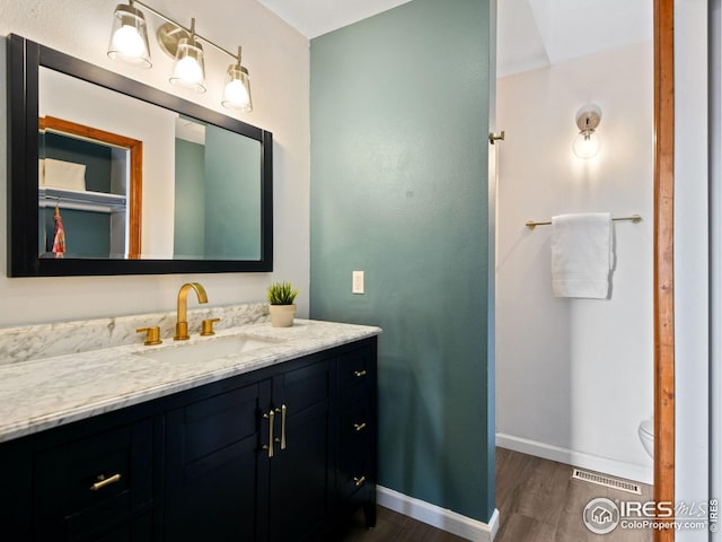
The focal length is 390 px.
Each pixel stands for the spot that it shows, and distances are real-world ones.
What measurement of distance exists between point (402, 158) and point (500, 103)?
1167 mm

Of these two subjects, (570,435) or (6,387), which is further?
(570,435)

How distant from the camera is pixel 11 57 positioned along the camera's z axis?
1.14 meters

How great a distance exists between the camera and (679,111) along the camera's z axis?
0.95 meters

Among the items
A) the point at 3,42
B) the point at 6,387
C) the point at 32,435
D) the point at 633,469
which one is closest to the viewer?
the point at 32,435

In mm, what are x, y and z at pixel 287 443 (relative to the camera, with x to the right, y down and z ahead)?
(-245, 570, 1286)

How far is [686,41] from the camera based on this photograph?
0.94m

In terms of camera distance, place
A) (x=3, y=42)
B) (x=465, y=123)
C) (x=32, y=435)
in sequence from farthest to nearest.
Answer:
(x=465, y=123)
(x=3, y=42)
(x=32, y=435)

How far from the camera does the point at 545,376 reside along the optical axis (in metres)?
2.47

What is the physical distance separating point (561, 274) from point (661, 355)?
1.45 m

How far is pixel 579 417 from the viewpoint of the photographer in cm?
236

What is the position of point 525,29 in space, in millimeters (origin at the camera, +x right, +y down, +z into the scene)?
(894, -1311, 2113)

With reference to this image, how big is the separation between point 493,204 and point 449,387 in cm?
87

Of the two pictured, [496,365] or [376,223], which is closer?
[376,223]

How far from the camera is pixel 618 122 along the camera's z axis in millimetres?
2248

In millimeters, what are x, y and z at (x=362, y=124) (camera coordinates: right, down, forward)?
(9, -773, 2055)

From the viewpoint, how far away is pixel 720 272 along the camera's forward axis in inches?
35.9

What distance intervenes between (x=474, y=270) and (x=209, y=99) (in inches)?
54.9

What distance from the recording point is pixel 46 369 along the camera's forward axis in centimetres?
106

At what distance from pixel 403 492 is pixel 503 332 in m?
1.23

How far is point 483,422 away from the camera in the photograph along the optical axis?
5.68ft

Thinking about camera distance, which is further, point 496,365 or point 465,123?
point 496,365

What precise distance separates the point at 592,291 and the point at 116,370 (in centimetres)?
235
